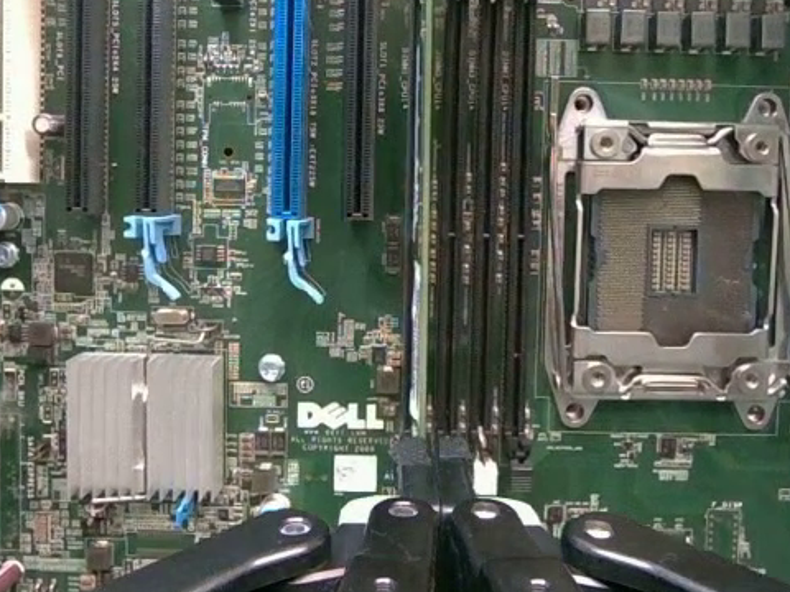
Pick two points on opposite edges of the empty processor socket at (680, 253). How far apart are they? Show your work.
Actual size ≈ 8.3 cm
Edges: (676, 398), (684, 123)
Apparent size = √((684 − 676)² + (398 − 123)²) = 275 px
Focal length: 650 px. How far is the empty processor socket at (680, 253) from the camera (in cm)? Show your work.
Depth = focal length × actual size ÷ apparent size = 650 × 8.3 ÷ 275 = 19.6 cm
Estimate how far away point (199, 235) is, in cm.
19.8
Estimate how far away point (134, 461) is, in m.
0.19
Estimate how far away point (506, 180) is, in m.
0.20
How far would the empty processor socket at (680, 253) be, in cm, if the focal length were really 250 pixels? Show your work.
Depth = focal length × actual size ÷ apparent size = 250 × 8.3 ÷ 275 = 7.5 cm
